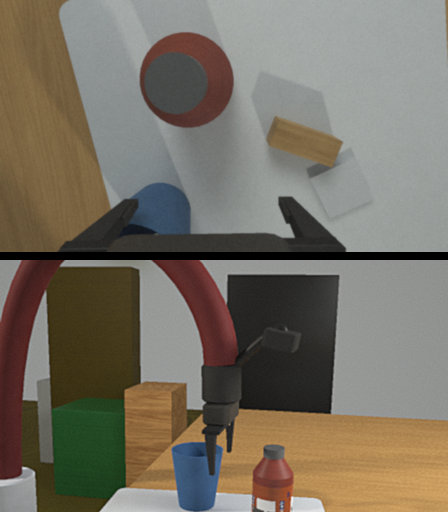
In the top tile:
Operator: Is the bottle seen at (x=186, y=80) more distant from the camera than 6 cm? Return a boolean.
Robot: True
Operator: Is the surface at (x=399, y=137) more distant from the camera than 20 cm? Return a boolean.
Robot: True
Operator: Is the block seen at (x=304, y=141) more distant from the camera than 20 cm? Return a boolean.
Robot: True
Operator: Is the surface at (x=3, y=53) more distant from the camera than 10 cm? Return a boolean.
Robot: True
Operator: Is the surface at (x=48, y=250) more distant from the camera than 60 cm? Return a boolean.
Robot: False
